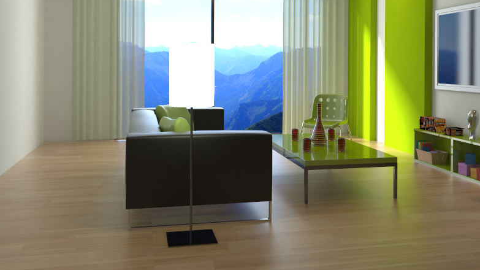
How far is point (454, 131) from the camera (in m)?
5.77
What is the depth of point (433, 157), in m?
6.16
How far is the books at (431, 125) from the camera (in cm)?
620.4
